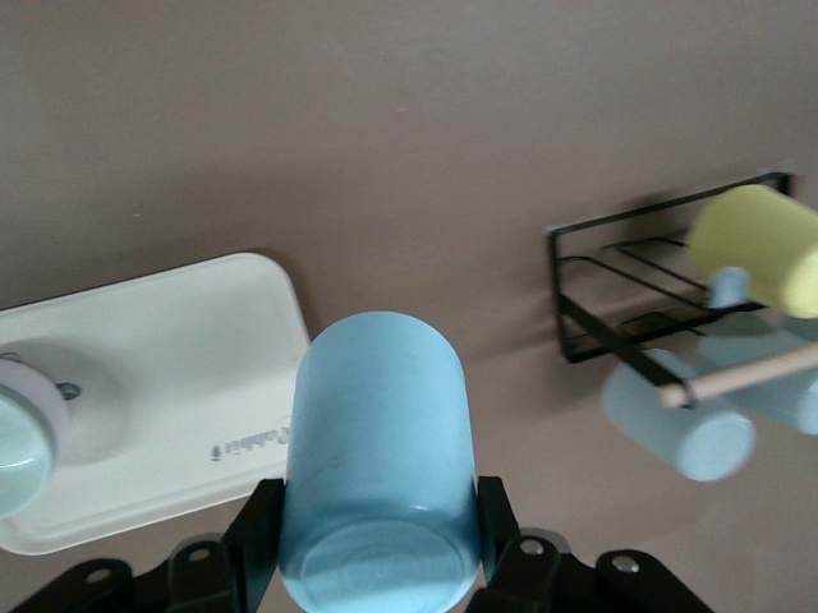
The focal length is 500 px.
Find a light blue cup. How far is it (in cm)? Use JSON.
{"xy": [381, 529], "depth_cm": 12.5}
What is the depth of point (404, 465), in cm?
13.5
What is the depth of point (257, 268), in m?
0.390
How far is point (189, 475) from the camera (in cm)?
44.7
